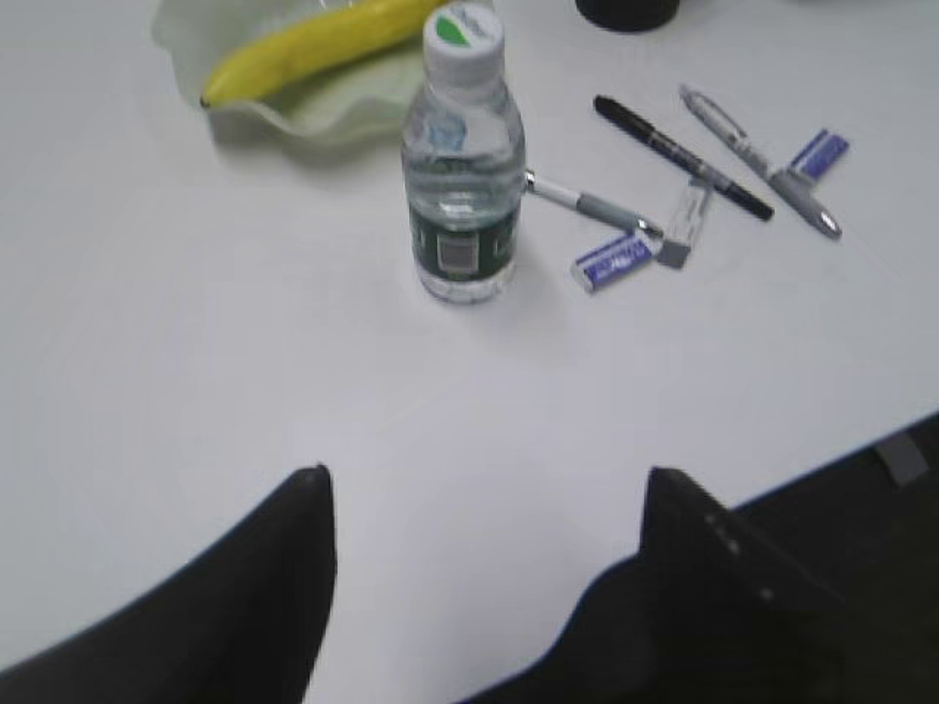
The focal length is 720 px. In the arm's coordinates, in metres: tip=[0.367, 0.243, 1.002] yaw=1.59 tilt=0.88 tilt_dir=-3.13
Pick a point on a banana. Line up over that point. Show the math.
Banana: pixel (327, 40)
Going straight down, the gripper lands at: (471, 660)
Offset right in the image ≈ -0.096 m
Offset up in the image ≈ 0.364 m
Image right, in the arm's axes = (cos(yaw), sin(yaw)) = (cos(1.59), sin(1.59)) = (-0.019, 1.000)
Image up, in the arm's axes = (-sin(yaw), cos(yaw)) = (-1.000, -0.019)
Move = offset right * image right + offset up * image up = -0.096 * (-0.019, 1.000) + 0.364 * (-1.000, -0.019) = (-0.362, -0.103) m
Target = tip + move = (0.367, 0.243) + (-0.362, -0.103) = (0.005, 0.140) m
Length of the move = sqrt((-0.362)^2 + (-0.103)^2) = 0.376 m
Lined up before the move (within 0.02 m)? 0.376 >= 0.02, so no
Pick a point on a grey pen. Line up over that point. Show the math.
Grey pen: pixel (784, 182)
Going straight down, the gripper lands at: (471, 660)
Offset right in the image ≈ 0.190 m
Offset up in the image ≈ 0.267 m
Image right, in the arm's axes = (cos(yaw), sin(yaw)) = (cos(1.59), sin(1.59)) = (-0.019, 1.000)
Image up, in the arm's axes = (-sin(yaw), cos(yaw)) = (-1.000, -0.019)
Move = offset right * image right + offset up * image up = 0.190 * (-0.019, 1.000) + 0.267 * (-1.000, -0.019) = (-0.271, 0.185) m
Target = tip + move = (0.367, 0.243) + (-0.271, 0.185) = (0.096, 0.428) m
Length of the move = sqrt((-0.271)^2 + 0.185^2) = 0.328 m
Lined up before the move (within 0.02 m)? 0.328 >= 0.02, so no
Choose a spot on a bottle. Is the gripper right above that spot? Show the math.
Bottle: pixel (464, 135)
Going straight down, the gripper lands at: (471, 660)
Offset right in the image ≈ -0.005 m
Offset up in the image ≈ 0.191 m
Image right, in the arm's axes = (cos(yaw), sin(yaw)) = (cos(1.59), sin(1.59)) = (-0.019, 1.000)
Image up, in the arm's axes = (-sin(yaw), cos(yaw)) = (-1.000, -0.019)
Move = offset right * image right + offset up * image up = -0.005 * (-0.019, 1.000) + 0.191 * (-1.000, -0.019) = (-0.191, -0.009) m
Target = tip + move = (0.367, 0.243) + (-0.191, -0.009) = (0.176, 0.234) m
Length of the move = sqrt((-0.191)^2 + (-0.009)^2) = 0.191 m
Lined up (within 0.02 m)? 0.191 >= 0.02, so no
